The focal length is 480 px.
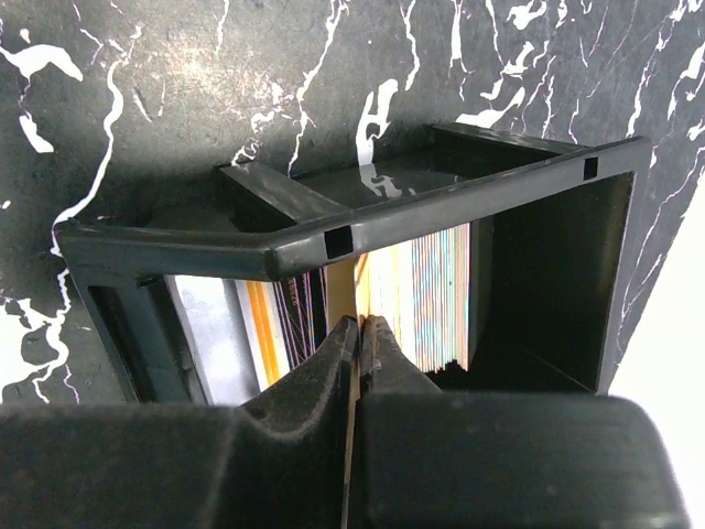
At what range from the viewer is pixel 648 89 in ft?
0.887

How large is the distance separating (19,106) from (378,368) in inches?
4.86

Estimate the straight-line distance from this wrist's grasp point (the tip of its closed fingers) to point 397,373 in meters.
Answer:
0.056

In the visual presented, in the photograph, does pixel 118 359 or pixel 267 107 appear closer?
pixel 118 359

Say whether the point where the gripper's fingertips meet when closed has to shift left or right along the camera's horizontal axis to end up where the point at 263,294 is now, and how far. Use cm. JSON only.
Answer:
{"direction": "left", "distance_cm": 3.2}

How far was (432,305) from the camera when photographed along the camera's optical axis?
19.2 centimetres

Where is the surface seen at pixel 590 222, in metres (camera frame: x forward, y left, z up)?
(0.177, -0.092, 0.016)

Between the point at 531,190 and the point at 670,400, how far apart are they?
340 millimetres

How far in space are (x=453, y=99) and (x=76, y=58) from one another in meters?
0.139

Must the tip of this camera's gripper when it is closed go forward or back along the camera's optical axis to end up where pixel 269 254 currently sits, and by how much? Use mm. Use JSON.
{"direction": "back", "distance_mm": 43}

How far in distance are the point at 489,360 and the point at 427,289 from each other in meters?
0.062

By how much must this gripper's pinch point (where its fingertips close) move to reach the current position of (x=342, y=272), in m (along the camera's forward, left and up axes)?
(0.010, 0.006, 0.016)

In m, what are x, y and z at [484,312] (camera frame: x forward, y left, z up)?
(0.227, -0.064, -0.023)

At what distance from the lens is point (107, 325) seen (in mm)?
142

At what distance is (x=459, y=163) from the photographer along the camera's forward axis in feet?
0.592

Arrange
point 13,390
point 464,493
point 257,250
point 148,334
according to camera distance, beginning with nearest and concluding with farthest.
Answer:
point 464,493 < point 257,250 < point 148,334 < point 13,390

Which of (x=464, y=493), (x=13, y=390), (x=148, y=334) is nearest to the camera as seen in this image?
(x=464, y=493)

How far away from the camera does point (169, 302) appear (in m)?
0.137

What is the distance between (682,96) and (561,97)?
11.8cm

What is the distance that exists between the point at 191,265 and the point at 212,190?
0.061 m

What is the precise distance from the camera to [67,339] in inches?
6.49

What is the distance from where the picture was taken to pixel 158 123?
0.155 m

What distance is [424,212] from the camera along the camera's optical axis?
126 mm

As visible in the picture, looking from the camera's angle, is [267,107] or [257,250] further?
[267,107]

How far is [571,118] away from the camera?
246 millimetres

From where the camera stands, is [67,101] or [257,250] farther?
[67,101]

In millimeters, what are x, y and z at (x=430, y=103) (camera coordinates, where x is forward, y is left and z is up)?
(201, -33, 68)
